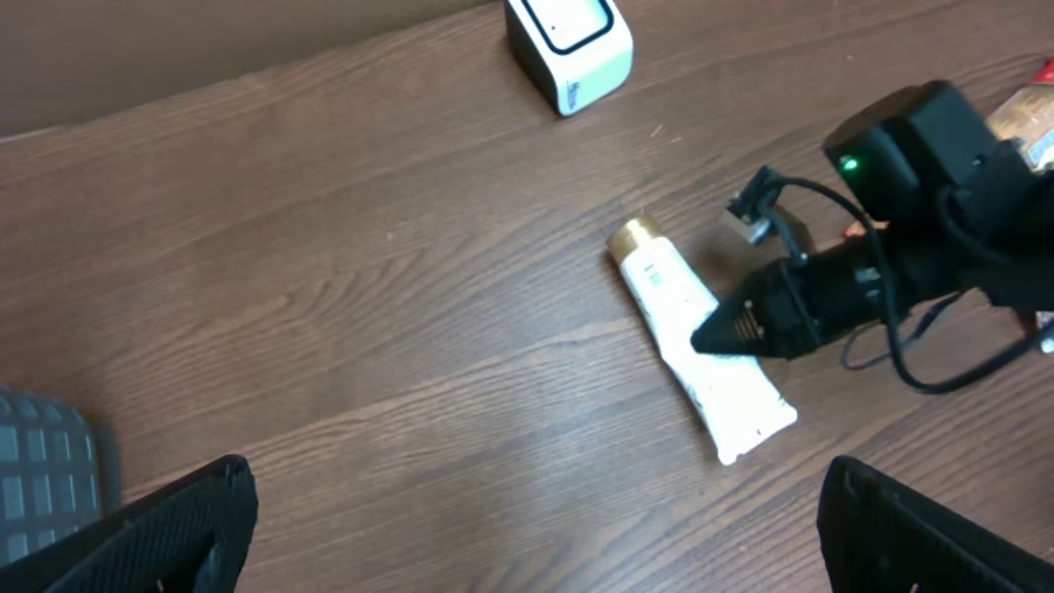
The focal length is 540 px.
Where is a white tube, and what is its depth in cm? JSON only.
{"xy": [736, 401], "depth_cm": 43.9}
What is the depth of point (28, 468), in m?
0.358
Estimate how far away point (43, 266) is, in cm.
51.1
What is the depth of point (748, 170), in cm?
53.2
